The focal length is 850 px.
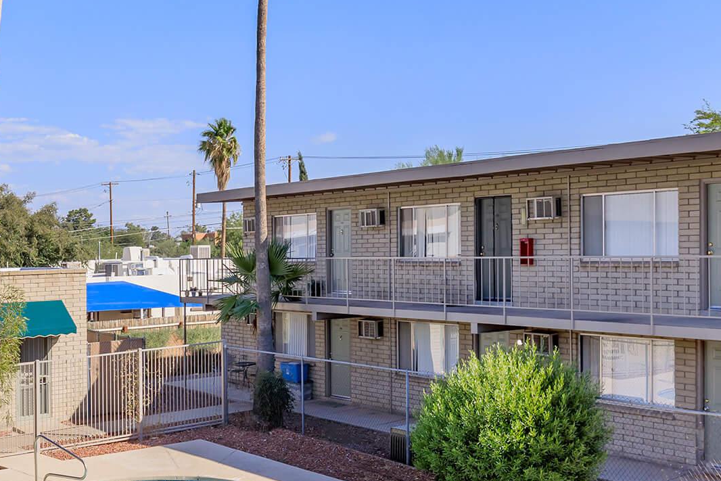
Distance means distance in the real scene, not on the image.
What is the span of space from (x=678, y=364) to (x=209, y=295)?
50.8 ft

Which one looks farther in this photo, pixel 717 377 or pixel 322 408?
pixel 322 408

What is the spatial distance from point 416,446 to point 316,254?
37.9 ft

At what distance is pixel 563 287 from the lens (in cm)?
1913

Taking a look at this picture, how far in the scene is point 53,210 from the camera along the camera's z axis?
5305 centimetres

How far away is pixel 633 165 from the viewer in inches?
711

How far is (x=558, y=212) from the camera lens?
19.3 m

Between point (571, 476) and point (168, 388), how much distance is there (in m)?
11.9

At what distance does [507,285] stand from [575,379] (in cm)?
695

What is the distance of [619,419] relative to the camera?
58.3 ft

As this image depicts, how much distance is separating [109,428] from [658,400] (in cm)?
1176

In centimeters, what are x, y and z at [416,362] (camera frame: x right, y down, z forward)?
(144, 329, 2248)

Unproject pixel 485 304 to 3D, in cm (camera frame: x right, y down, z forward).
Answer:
(288, 157, 2029)

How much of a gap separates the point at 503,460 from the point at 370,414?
926cm

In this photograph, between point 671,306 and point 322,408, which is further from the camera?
point 322,408

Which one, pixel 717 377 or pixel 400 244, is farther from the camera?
pixel 400 244

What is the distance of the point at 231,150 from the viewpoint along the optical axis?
4304 cm

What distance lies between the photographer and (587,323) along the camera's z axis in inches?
668

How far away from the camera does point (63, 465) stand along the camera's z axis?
15888 millimetres

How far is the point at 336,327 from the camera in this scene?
2459cm

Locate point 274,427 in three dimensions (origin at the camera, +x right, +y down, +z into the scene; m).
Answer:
(-2.05, 4.48, 19.69)
